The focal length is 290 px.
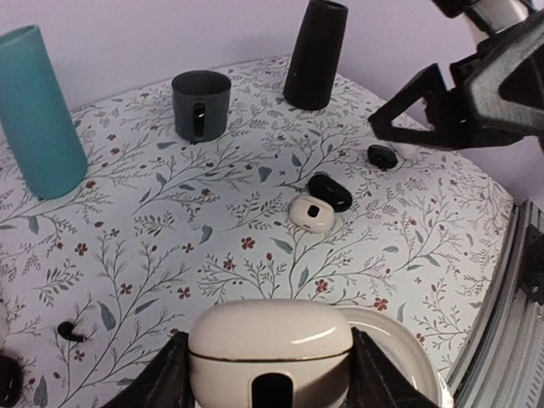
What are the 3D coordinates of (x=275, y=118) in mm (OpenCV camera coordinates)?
(11, -149, 516)

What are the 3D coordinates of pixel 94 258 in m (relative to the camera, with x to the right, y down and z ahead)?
(-0.195, 0.066, 0.280)

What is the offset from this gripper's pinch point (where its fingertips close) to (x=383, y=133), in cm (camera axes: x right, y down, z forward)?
(7.5, -9.6, 8.5)

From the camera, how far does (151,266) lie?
0.29 m

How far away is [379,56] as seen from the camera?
0.67m

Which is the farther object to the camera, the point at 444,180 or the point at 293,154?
the point at 444,180

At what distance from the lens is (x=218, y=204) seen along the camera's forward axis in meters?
0.36

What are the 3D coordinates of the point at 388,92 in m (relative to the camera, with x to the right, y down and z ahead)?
(0.317, -0.289, 0.699)

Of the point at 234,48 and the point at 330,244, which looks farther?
the point at 234,48

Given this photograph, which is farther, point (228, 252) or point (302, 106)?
point (302, 106)

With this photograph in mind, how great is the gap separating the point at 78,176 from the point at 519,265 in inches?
27.76

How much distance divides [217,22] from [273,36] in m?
0.19

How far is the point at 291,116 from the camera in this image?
532 millimetres

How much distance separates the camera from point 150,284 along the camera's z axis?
0.903 feet

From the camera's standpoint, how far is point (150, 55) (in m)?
0.51

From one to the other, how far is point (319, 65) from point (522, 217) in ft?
1.74

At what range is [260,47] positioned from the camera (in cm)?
68.5

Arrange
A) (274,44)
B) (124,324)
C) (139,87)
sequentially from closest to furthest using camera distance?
(124,324) < (139,87) < (274,44)

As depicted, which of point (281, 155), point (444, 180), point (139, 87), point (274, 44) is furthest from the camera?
point (274, 44)

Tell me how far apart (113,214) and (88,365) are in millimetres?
184

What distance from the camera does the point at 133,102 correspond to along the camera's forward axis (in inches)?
19.52

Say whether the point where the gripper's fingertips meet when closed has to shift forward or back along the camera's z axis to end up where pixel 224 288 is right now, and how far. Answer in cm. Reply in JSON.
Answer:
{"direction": "forward", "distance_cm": 19.4}

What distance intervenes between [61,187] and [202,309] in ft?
0.81

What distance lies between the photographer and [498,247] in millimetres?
386

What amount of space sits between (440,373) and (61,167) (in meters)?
0.51

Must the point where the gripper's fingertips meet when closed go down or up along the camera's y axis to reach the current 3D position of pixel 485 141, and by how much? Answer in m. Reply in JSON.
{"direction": "up", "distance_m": 0.092}

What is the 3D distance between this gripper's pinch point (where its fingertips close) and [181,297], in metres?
0.20
